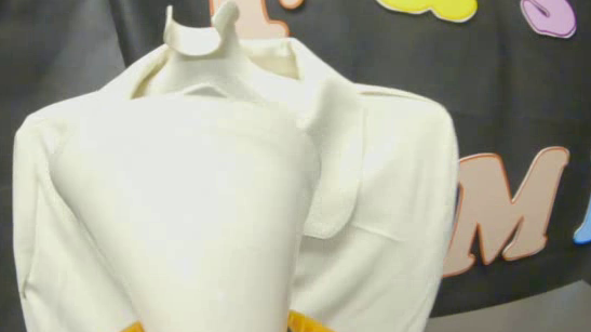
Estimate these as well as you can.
<question>What depth would a depth sensor at the camera report for the point at x=308, y=26?</question>
<answer>61.1 centimetres</answer>
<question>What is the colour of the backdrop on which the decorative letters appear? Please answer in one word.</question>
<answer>Black</answer>
<question>Which one's further back, the cream collared shirt located at x=391, y=210 or the point at x=448, y=271?</question>
<answer>the point at x=448, y=271</answer>
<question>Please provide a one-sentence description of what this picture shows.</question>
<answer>A cream collared garment hangs in front of a backdrop decorated with large colourful letters, with a smooth pale tapered shape and two orange tips in the foreground.</answer>
<question>Now determine: the point at x=361, y=230 or the point at x=144, y=44, which is farther from the camera?</question>
<answer>the point at x=144, y=44</answer>
